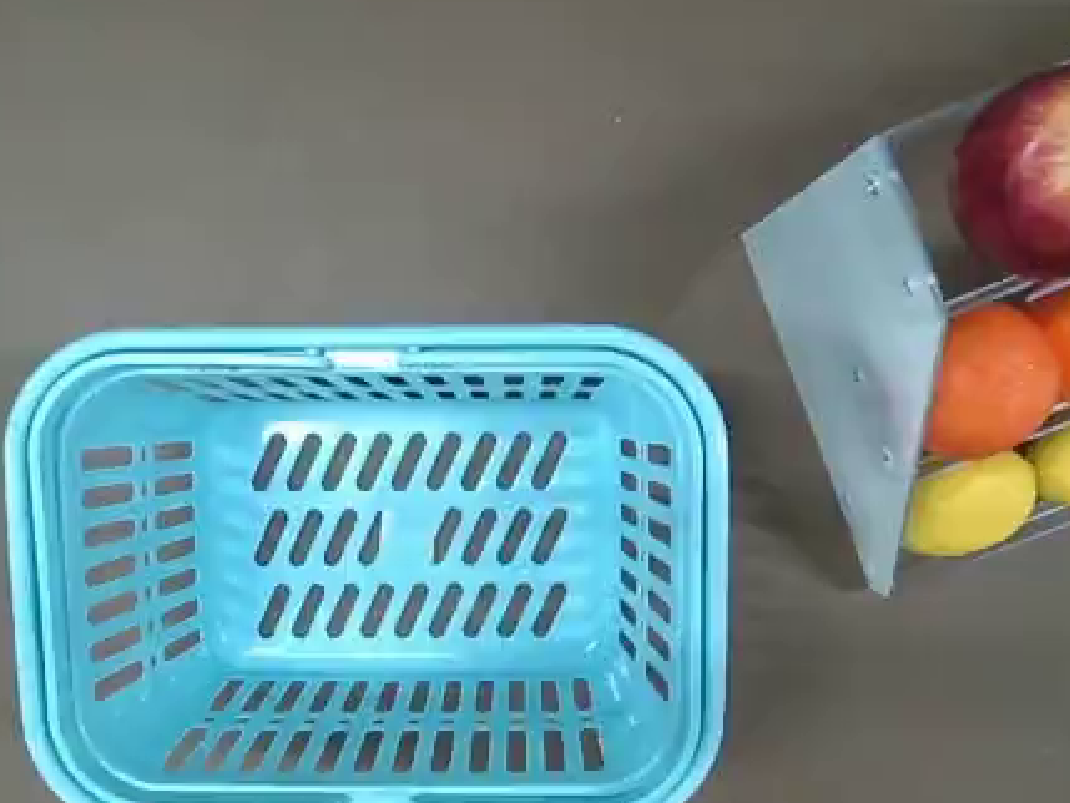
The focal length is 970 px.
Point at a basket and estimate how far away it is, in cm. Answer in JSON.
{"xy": [367, 582], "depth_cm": 61.3}
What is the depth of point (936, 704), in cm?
62.2
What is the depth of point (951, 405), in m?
0.442
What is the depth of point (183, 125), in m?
0.586
